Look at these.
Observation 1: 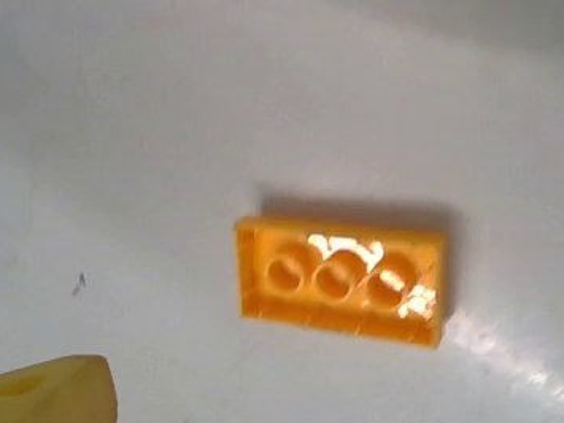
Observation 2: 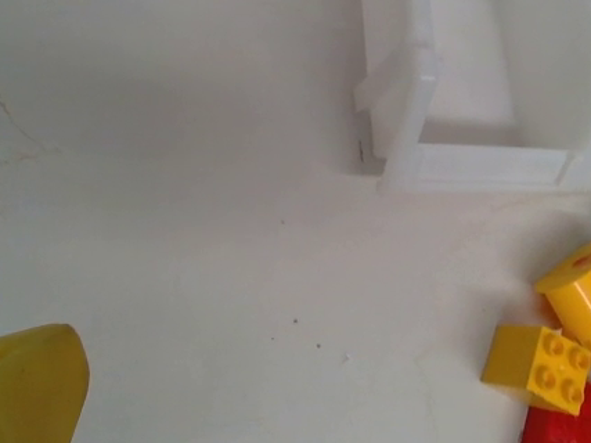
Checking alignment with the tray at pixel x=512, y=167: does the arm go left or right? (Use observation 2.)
Right

